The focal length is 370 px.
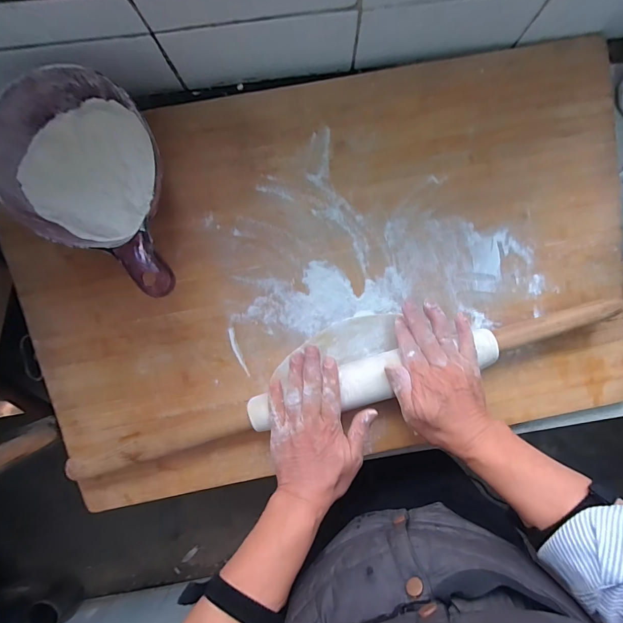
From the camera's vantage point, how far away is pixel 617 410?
1.588ft

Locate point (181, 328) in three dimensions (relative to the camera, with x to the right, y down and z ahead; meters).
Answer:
(-0.160, 0.024, 0.483)

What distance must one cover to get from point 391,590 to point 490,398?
0.957 feet

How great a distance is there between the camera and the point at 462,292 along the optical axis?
47.3 cm

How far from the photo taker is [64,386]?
484 mm

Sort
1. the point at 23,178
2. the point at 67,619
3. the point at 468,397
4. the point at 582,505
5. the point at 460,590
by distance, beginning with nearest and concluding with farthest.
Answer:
the point at 460,590 < the point at 582,505 < the point at 468,397 < the point at 23,178 < the point at 67,619

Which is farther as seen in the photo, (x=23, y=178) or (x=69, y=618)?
(x=69, y=618)

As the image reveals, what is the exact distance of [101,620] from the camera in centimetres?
117.2

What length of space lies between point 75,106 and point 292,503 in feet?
1.560

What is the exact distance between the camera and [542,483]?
0.321 m

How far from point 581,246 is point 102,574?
1.654 metres

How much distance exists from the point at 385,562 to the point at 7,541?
143.7 centimetres

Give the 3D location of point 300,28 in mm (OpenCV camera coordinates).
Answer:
(-8, -311, 457)

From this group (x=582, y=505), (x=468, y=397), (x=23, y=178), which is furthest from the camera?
(x=23, y=178)

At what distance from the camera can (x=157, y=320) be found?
48.1cm

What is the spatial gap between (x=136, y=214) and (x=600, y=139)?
0.563m

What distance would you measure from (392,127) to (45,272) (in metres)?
0.452

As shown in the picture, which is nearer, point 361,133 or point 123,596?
point 361,133

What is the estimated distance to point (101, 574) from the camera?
124.5 cm

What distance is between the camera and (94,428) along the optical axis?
1.597 ft

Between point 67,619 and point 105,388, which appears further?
point 67,619

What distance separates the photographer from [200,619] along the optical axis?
30.9 centimetres

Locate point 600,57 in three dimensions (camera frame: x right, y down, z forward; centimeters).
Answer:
(35.8, -30.9, 46.6)
